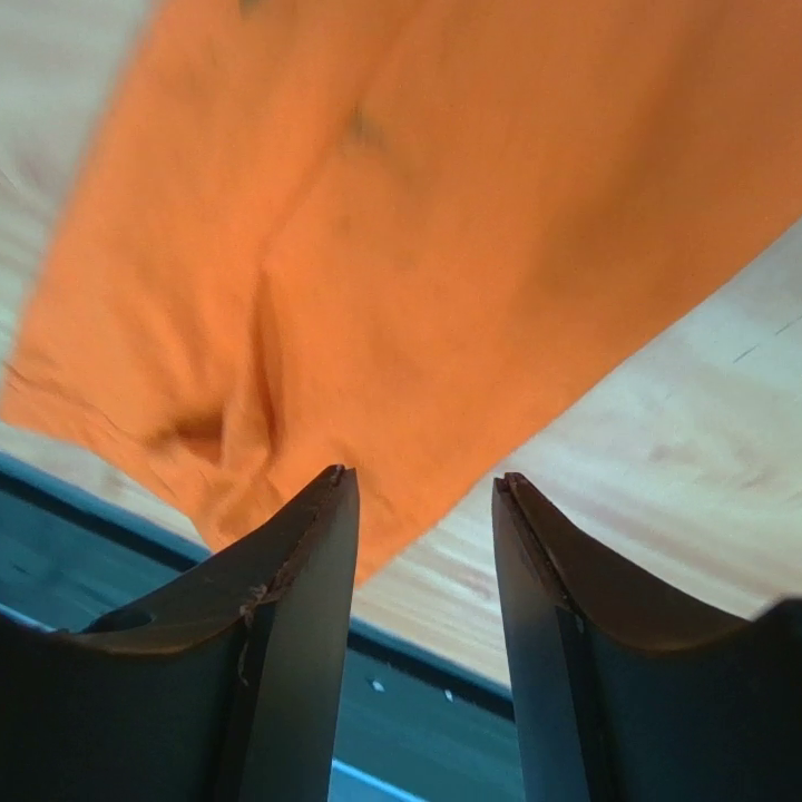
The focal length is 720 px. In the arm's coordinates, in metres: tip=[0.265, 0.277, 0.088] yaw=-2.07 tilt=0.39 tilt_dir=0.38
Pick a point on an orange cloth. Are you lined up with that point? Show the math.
Orange cloth: at (416, 196)
Spot straight below the gripper: (496, 322)
Offset right in the picture ≈ -0.023 m
Offset up in the picture ≈ 0.034 m
Picture right, in the arm's axes = (cos(yaw), sin(yaw)) = (cos(-2.07), sin(-2.07)) = (-0.479, -0.878)
Picture up, in the arm's axes = (-sin(yaw), cos(yaw)) = (0.878, -0.479)
Move = offset right × picture right + offset up × picture up = -0.023 × (-0.479, -0.878) + 0.034 × (0.878, -0.479) = (0.041, 0.004) m
New position = tip + move = (0.265, 0.277) + (0.041, 0.004) = (0.306, 0.281) m
Distance to move = √(0.041² + 0.004²) = 0.041 m
Lined up (within 0.02 m)? 0.041 ≥ 0.02, so no
